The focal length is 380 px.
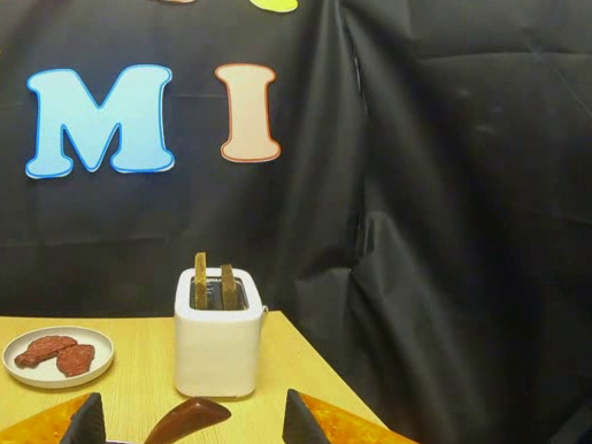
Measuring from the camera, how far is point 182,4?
0.846m

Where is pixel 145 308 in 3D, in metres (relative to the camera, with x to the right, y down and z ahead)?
(-0.374, 0.251, 0.859)

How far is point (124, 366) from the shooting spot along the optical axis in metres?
0.525

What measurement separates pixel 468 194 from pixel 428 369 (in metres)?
0.458

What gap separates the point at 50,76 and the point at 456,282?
1127 mm

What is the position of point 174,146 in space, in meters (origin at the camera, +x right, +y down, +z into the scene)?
(-0.291, -0.214, 0.862)

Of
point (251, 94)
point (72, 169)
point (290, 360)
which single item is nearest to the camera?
point (290, 360)

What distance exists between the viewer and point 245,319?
0.464m

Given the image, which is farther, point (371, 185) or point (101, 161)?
point (371, 185)

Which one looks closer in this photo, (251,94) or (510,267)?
(510,267)

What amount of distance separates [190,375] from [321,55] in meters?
1.007

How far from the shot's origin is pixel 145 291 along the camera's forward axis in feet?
2.808

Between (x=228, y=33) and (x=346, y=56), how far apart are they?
0.354 m

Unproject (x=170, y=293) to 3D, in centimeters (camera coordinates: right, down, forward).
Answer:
(-31.3, 20.8, 88.7)

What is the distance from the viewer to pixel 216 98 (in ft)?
2.959

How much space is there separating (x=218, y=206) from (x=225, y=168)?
112 mm

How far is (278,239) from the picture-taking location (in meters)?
1.018

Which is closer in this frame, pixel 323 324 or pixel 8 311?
pixel 8 311

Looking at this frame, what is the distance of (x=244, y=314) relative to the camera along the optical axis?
1.532ft

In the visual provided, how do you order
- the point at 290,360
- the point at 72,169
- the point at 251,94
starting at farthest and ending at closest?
the point at 251,94
the point at 72,169
the point at 290,360

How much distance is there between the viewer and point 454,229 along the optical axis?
32.47 inches

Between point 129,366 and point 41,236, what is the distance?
0.454 m

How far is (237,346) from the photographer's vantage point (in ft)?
1.529
